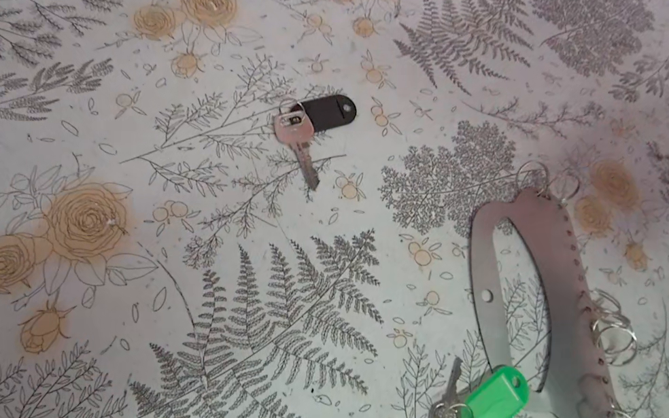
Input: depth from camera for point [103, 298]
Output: 9.0 in or so.
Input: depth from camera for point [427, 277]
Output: 11.2 in or so.
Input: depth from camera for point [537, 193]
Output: 13.1 in or so.
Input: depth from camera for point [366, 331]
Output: 10.2 in or so.
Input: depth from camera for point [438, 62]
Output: 14.3 in or so.
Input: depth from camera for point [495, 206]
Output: 12.6 in or so.
